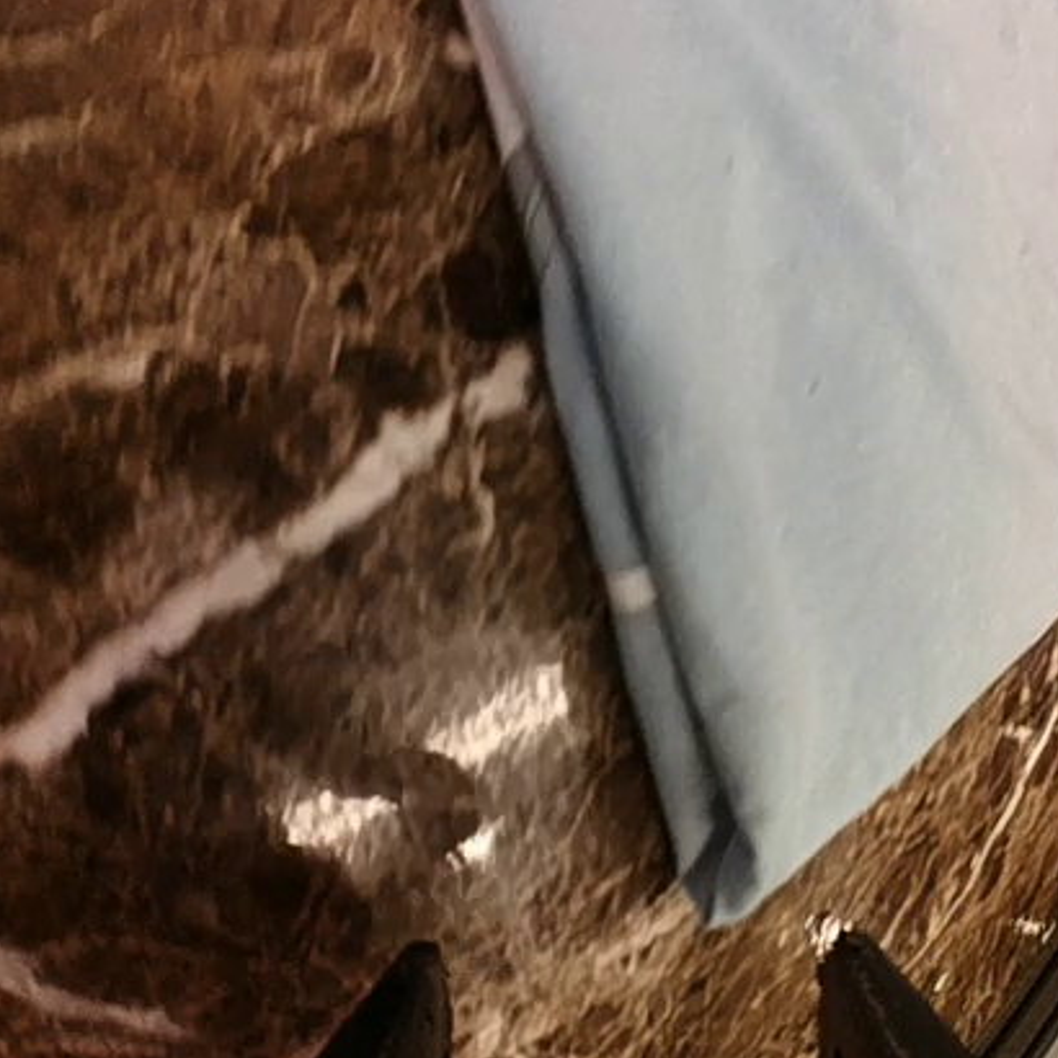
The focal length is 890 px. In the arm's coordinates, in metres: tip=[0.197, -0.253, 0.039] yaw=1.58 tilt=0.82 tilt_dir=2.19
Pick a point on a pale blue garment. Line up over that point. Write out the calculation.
Pale blue garment: at (814, 119)
Going straight down, the gripper lands at: (507, 905)
Offset right in the picture ~ 0.051 m
Offset up in the picture ~ 0.119 m
Picture right, in the arm's axes = (cos(yaw), sin(yaw)) = (cos(1.58), sin(1.58)) = (-0.009, 1.000)
Picture up, in the arm's axes = (-sin(yaw), cos(yaw)) = (-1.000, -0.009)
Move = offset right * picture right + offset up * picture up = 0.051 * (-0.009, 1.000) + 0.119 * (-1.000, -0.009) = (-0.119, 0.050) m
Goal = tip + move = (0.197, -0.253) + (-0.119, 0.050) = (0.078, -0.203) m
Length of the move = sqrt((-0.119)**2 + 0.050**2) = 0.129 m
Lined up already (within 0.02 m)? 0.129 >= 0.02, so no
